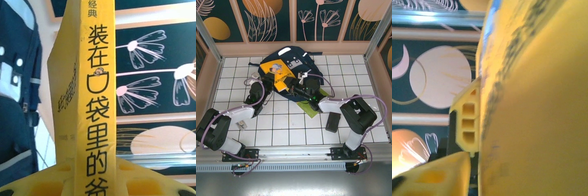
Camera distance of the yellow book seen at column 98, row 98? Around 2.5 inches.
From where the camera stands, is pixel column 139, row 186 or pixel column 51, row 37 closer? Pixel column 139, row 186.
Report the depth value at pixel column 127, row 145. Around 31.9 inches.
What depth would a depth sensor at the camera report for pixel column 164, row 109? Around 25.6 inches.
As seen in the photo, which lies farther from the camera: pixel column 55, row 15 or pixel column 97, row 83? Pixel column 55, row 15.
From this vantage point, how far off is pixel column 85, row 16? Around 2.7 inches.
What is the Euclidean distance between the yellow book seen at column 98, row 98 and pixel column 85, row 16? Around 1.1 inches.
